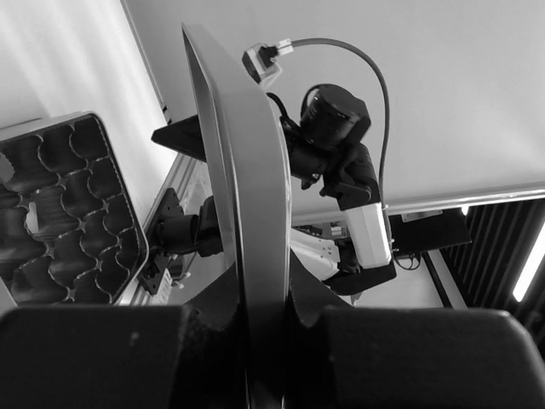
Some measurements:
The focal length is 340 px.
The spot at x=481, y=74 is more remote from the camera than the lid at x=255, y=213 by 596 mm.
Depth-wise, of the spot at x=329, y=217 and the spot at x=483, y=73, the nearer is the spot at x=483, y=73.
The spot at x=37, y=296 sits 268 mm from the camera.
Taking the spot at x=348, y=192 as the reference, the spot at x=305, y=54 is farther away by 237 mm.
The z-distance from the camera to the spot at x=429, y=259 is 4554 mm.
